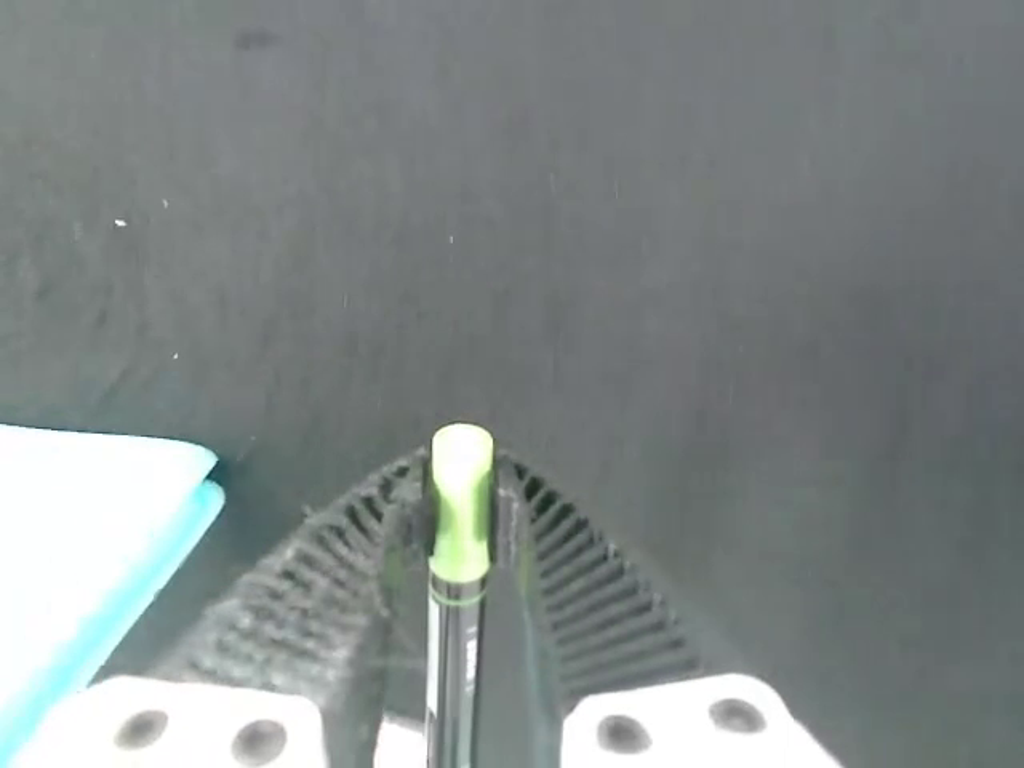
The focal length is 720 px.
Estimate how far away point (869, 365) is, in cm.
28.3
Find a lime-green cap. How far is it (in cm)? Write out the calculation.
Position in the image: (461, 471)
Edges: (461, 424), (461, 584)
Size in the image = 584 - 424 = 160 px
Real size ~ 2.9 cm
Depth = focal length * real size / size in the image = 720 * 2.9 / 160 = 13.1 cm
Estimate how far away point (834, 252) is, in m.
0.284
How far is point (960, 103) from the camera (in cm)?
28.3
